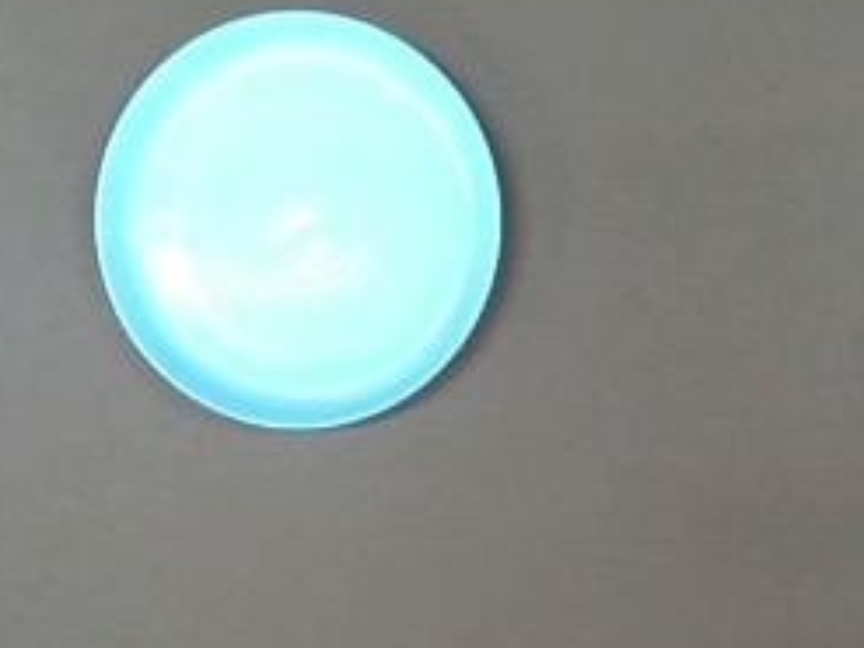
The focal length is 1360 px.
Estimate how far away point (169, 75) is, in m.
0.610
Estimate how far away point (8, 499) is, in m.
0.656
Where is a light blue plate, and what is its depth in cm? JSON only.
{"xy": [295, 176], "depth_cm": 62.1}
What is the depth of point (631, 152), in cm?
61.9
